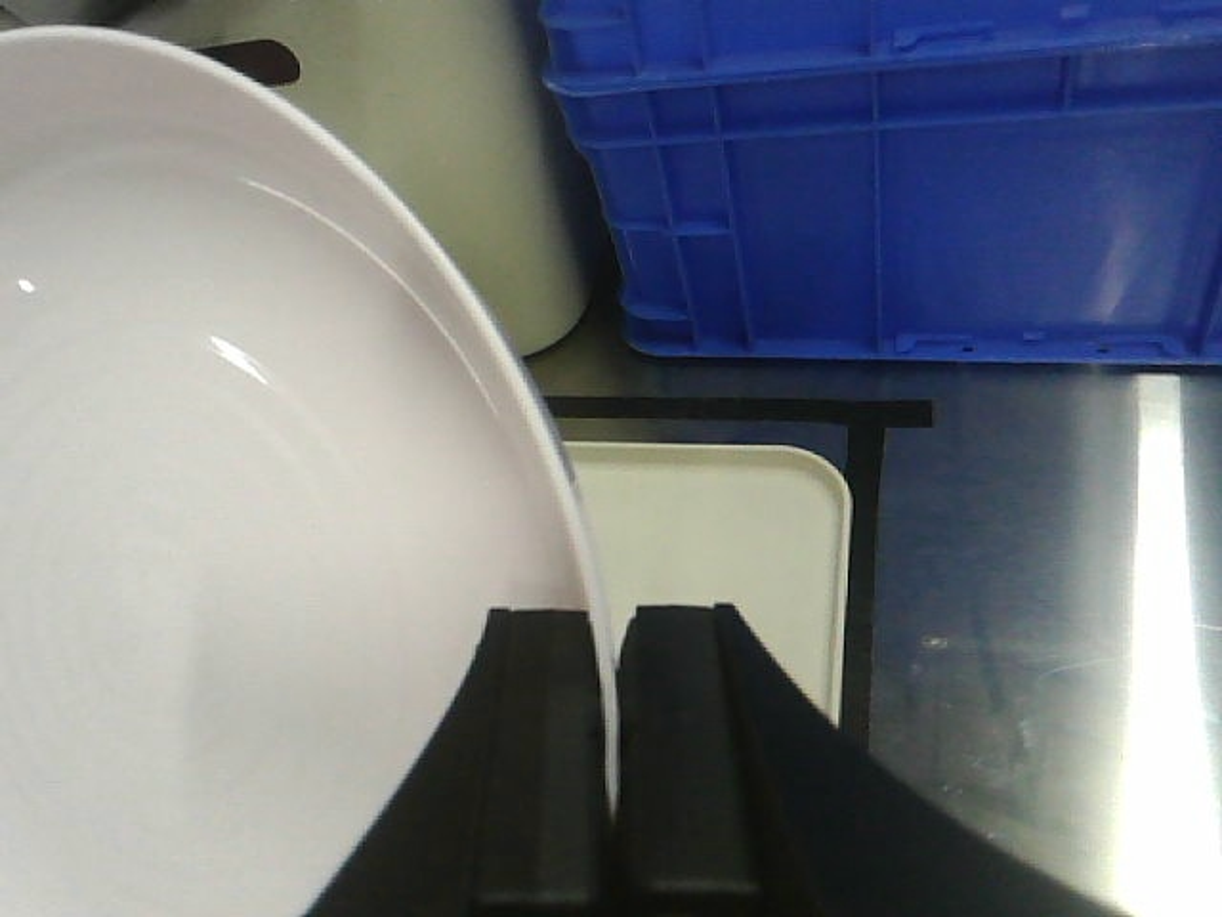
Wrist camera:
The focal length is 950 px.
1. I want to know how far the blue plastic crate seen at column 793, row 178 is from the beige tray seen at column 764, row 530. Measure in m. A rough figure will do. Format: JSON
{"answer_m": 0.16}
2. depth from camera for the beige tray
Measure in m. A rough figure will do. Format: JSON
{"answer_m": 0.43}
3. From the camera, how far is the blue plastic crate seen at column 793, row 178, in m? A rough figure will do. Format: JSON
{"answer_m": 0.42}
